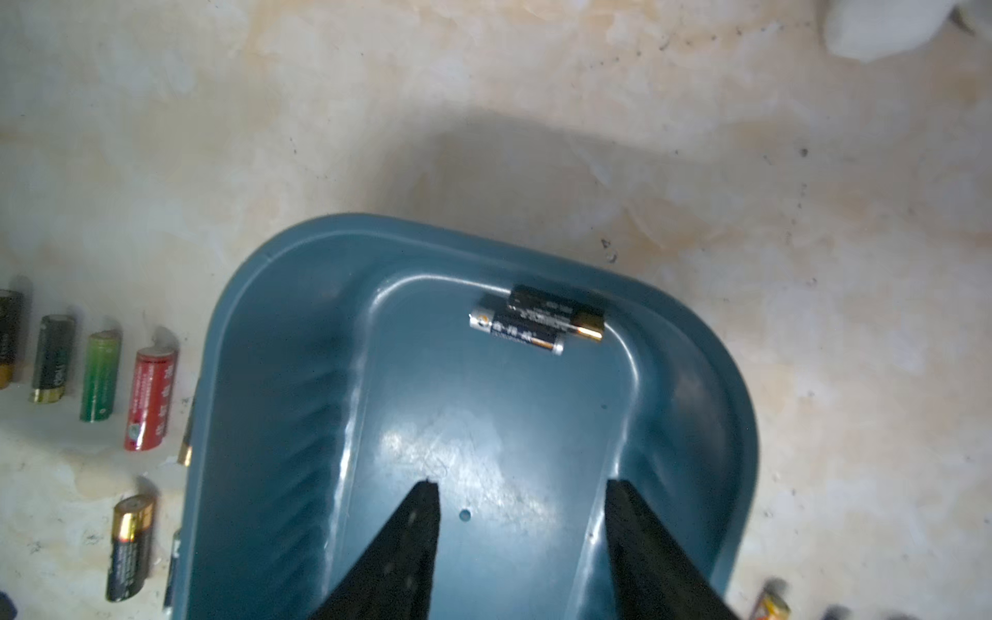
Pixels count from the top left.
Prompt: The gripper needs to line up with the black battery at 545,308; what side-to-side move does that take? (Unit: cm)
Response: right 1.6 cm

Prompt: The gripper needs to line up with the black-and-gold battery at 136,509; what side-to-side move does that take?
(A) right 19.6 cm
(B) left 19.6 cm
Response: (B)

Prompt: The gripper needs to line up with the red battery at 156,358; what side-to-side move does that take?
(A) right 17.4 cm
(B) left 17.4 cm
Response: (B)

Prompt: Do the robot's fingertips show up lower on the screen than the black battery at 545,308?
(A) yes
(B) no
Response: (A)

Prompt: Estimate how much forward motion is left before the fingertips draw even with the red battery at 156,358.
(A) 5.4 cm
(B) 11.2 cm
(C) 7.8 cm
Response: (C)

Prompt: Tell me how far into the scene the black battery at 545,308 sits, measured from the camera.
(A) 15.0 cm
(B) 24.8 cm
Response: (A)

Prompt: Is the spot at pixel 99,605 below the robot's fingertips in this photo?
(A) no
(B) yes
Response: (B)

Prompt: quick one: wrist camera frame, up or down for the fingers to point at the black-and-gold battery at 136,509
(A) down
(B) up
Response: (A)

